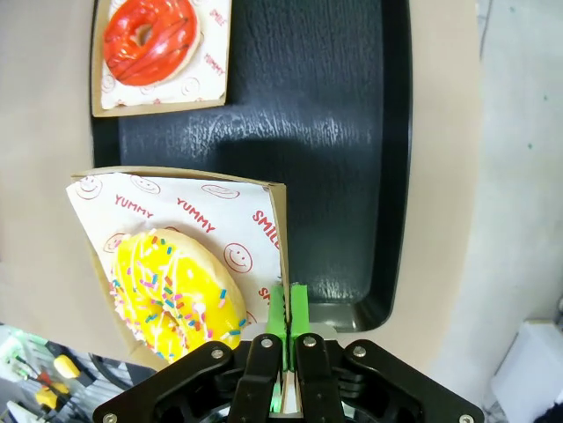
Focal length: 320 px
further back: the spot at pixel (279, 156) or the spot at pixel (13, 307):
The spot at pixel (13, 307).
further back: the spot at pixel (472, 335) or the spot at pixel (486, 196):
The spot at pixel (472, 335).
further back: the spot at pixel (497, 132) or the spot at pixel (546, 327):
The spot at pixel (546, 327).
distance the spot at pixel (127, 36) to the spot at pixel (279, 156):
17 centimeters.
true distance the spot at pixel (13, 307) to the spot at pixel (497, 132):
154 centimeters.
line length the spot at pixel (546, 327) to the spot at pixel (486, 196):
87 centimeters.
